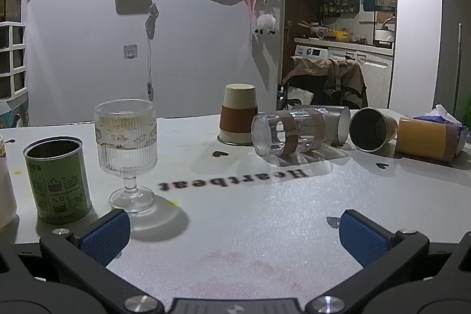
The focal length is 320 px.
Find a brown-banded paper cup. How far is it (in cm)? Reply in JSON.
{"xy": [238, 110], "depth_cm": 57.0}
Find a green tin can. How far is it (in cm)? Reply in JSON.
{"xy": [54, 160], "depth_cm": 29.6}
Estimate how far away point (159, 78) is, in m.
1.28
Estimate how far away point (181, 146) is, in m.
0.56
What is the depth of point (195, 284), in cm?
25.2
